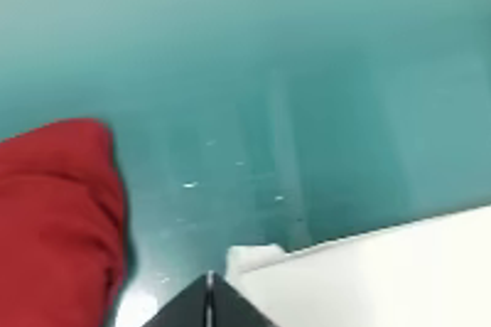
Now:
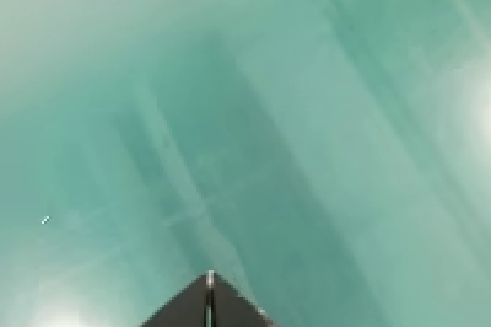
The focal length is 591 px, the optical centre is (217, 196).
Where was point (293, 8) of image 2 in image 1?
out of view
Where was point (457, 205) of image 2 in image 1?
out of view
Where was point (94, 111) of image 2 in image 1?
[347, 109]
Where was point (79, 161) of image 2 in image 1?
[322, 153]
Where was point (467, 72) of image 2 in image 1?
out of view
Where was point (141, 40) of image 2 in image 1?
[408, 50]
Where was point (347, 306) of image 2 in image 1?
out of view
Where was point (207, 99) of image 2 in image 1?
[465, 126]
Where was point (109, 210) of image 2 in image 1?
[341, 209]
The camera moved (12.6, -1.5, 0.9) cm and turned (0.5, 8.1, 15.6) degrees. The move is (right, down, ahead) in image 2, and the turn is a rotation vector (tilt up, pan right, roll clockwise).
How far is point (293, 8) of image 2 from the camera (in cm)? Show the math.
Same point in image 1: out of view, so can't triangulate
Depth by eye ≈ 54.0 cm
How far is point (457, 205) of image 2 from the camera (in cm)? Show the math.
Same point in image 1: out of view, so can't triangulate
Depth by eye ≈ 47.7 cm
